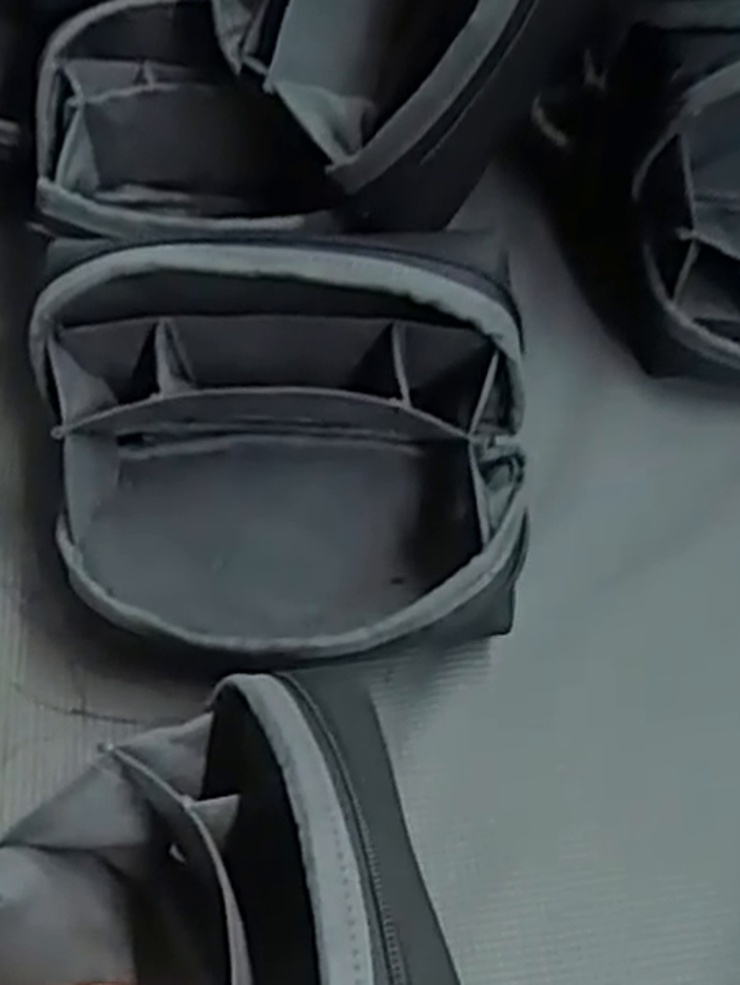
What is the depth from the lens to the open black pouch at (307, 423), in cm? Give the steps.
Opposite edges: (35, 380), (524, 383)
Actual size across the view ≈ 17.0 cm
Size in the image = √((524 - 35)² + (383 - 380)²) = 489 px
Focal length ≈ 1120 px
Depth = focal length × actual size / size in the image = 1120 × 17.0 / 489 = 38.9 cm
